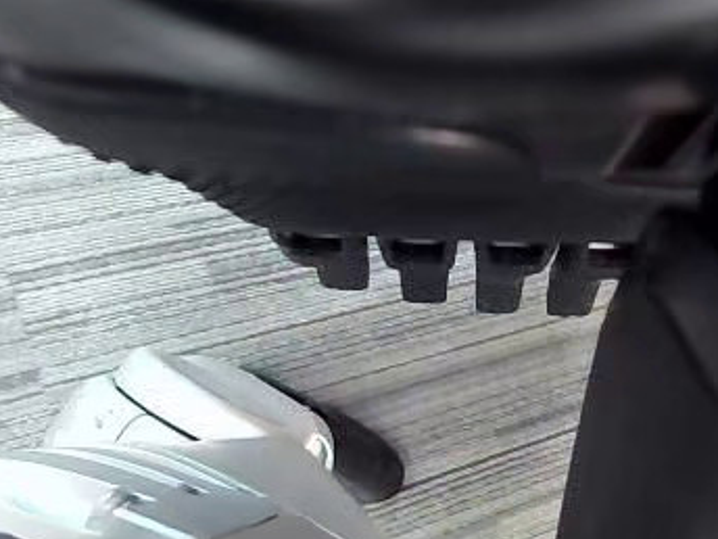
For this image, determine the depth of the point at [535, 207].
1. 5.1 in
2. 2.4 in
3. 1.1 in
2
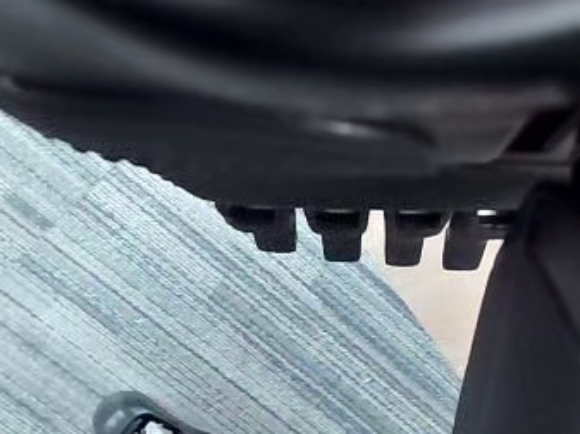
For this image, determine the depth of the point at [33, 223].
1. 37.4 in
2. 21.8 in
2
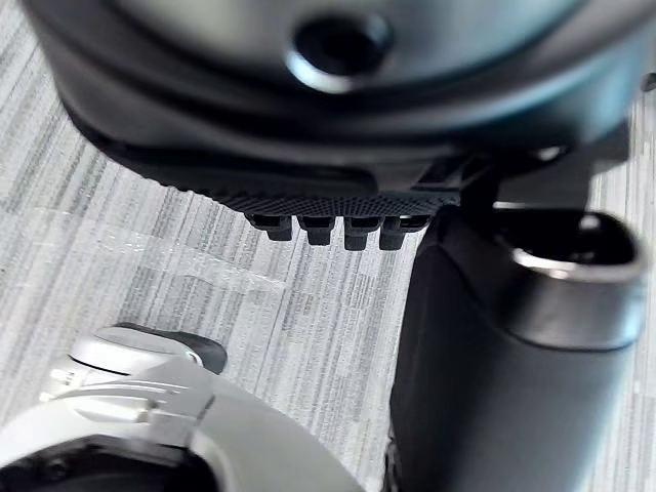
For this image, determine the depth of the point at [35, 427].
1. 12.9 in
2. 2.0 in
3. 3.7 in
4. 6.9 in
4
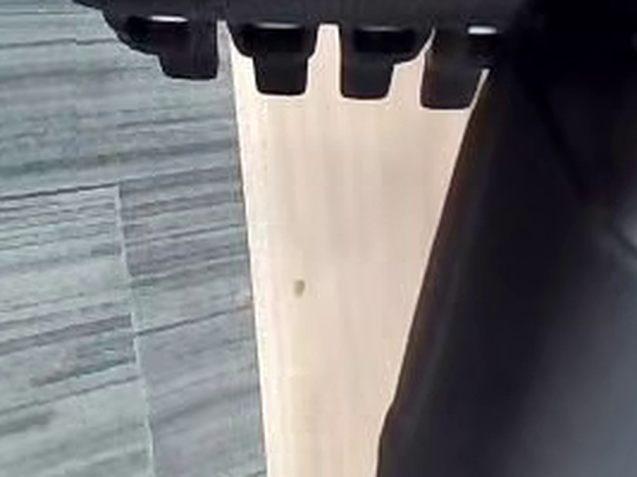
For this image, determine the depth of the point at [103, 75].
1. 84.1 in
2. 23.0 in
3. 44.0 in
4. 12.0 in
2
